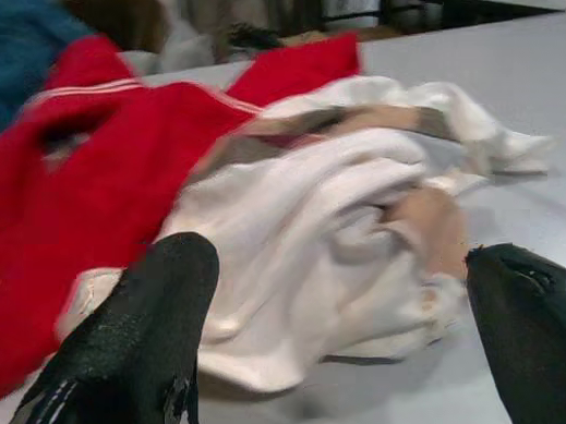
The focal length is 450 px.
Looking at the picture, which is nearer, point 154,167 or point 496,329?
point 496,329

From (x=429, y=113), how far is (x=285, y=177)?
0.128 metres

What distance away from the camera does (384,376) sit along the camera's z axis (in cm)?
18.8

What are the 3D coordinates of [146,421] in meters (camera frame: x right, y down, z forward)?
(-0.020, 0.030, 0.064)

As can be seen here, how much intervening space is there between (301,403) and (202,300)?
11.6 centimetres

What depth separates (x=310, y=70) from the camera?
51.8cm

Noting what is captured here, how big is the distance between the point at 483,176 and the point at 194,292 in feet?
0.948

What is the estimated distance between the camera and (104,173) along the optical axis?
9.94 inches

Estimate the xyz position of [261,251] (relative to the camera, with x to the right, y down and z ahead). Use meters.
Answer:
(-0.009, 0.016, 0.183)

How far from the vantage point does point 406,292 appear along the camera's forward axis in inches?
7.21

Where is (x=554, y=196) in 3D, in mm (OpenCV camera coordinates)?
(192, -11, 301)

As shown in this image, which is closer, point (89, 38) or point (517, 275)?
point (517, 275)

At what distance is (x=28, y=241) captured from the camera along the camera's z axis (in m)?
0.221

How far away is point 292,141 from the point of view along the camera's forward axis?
251mm

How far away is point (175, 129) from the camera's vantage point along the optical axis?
1.012 ft

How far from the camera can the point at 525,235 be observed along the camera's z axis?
10.56 inches

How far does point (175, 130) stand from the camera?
0.308 m

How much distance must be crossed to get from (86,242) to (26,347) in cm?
5.6

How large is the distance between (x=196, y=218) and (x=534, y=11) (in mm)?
963

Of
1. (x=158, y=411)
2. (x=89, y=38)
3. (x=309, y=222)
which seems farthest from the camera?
(x=89, y=38)

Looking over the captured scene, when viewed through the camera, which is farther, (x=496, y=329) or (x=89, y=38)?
(x=89, y=38)

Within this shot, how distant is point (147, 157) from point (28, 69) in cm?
14.5

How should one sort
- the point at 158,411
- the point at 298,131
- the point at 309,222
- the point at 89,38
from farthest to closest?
the point at 89,38 → the point at 298,131 → the point at 309,222 → the point at 158,411
